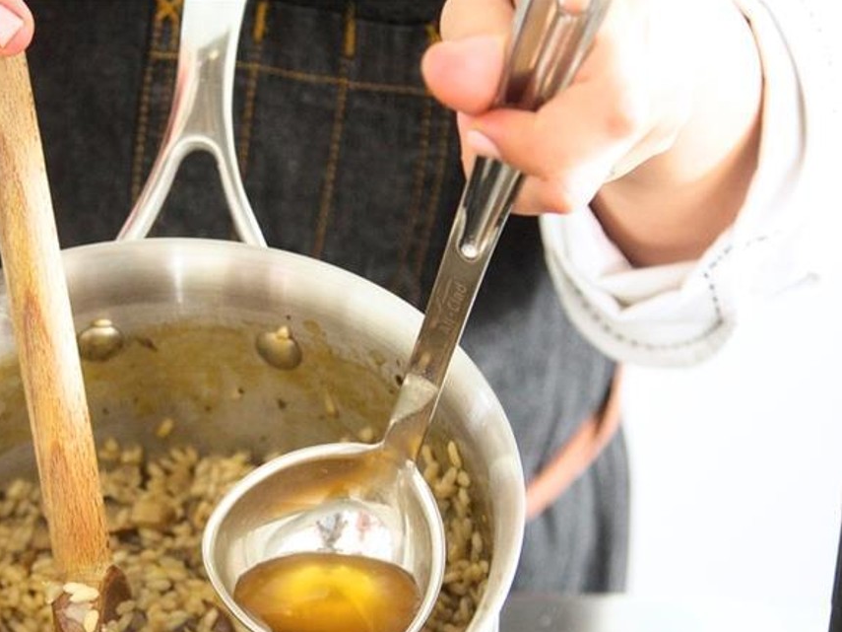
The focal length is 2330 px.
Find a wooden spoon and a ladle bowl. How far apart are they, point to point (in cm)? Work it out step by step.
Wooden spoon: at (50, 390), depth ≈ 67.7 cm
Ladle bowl: at (330, 524), depth ≈ 73.3 cm
Difference in the image plane ≈ 9.2 cm
Depth difference = 73.3 - 67.7 = 5.6 cm
Distance = sqrt(difference in the image plane^2 + depth difference^2) = sqrt(9.2^2 + 5.6^2) = 10.8 cm
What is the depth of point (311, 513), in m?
0.74
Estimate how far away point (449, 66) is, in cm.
60.3
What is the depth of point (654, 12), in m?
0.62
